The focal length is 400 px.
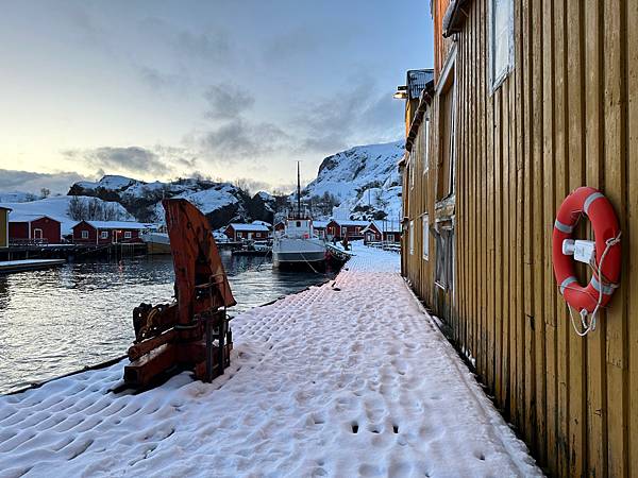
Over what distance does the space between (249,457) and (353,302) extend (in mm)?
7215

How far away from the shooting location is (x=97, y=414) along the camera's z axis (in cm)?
374

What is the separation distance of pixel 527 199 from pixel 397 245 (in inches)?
1647

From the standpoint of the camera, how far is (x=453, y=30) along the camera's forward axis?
5672 millimetres

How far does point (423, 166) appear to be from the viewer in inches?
390

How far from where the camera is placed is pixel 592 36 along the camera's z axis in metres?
2.07

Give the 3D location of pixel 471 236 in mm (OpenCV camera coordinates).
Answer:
(1924, -34, 5027)

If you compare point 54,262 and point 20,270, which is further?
point 54,262

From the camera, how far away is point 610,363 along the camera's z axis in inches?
76.0

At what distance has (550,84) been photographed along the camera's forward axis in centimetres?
262

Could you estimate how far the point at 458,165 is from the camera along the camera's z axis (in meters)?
5.71

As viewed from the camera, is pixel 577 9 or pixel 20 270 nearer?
pixel 577 9

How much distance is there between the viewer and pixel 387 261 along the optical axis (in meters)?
25.1

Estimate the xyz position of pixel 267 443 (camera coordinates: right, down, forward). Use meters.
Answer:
(-0.41, 1.62, 3.16)

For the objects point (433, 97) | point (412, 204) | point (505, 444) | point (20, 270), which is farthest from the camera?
point (20, 270)

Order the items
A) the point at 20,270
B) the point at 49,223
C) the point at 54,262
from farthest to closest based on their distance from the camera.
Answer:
the point at 49,223
the point at 54,262
the point at 20,270

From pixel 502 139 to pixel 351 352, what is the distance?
3.46 meters

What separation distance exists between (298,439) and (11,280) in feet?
91.6

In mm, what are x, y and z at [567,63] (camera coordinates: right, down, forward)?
(1471, -1043, 2363)

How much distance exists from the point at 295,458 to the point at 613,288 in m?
2.34

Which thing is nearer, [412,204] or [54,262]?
[412,204]

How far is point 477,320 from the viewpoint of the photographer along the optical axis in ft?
15.3

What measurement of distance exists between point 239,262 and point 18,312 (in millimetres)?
28346
